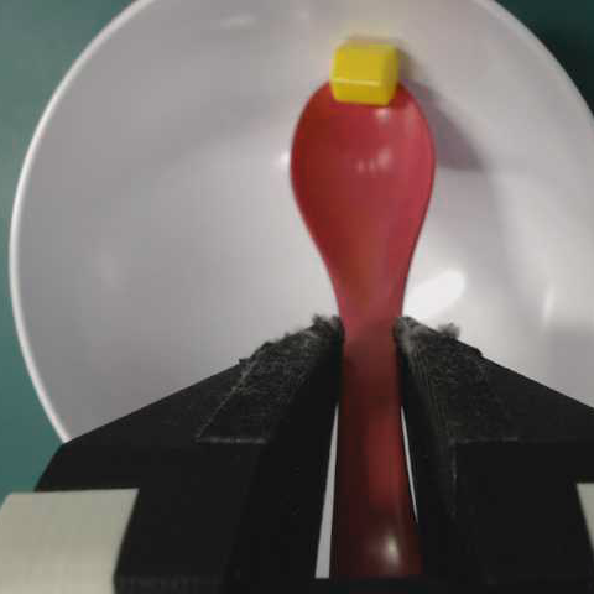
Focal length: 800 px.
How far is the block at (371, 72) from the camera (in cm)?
19.4
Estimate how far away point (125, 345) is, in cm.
22.9
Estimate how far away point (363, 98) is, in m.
0.19
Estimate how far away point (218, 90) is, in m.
0.23
